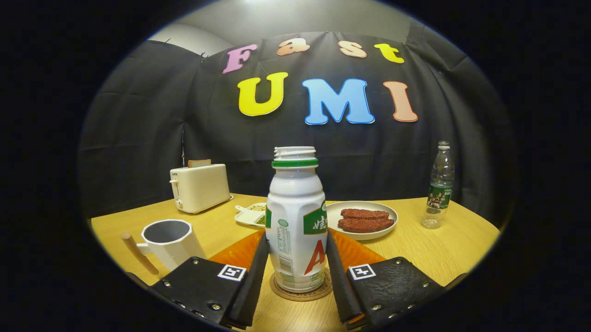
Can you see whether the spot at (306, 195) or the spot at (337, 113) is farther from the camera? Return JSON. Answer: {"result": "spot at (337, 113)"}
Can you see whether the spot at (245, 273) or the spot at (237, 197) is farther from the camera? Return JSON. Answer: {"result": "spot at (237, 197)"}
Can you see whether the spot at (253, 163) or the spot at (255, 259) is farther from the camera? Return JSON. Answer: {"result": "spot at (253, 163)"}
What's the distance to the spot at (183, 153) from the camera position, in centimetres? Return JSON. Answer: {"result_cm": 81.4}
